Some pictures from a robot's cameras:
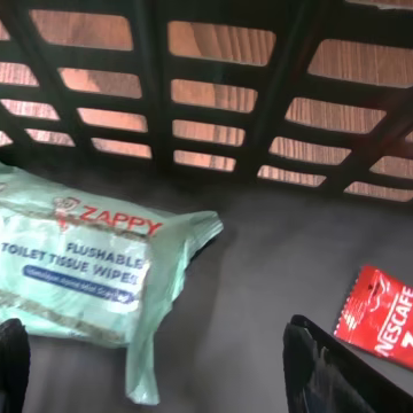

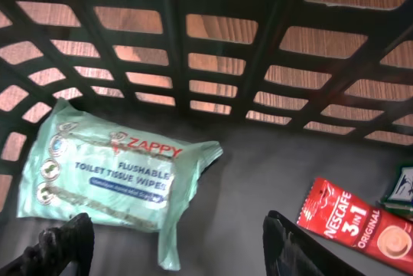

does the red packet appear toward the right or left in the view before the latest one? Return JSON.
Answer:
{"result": "right"}
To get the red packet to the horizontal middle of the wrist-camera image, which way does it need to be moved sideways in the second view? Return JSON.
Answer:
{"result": "left"}
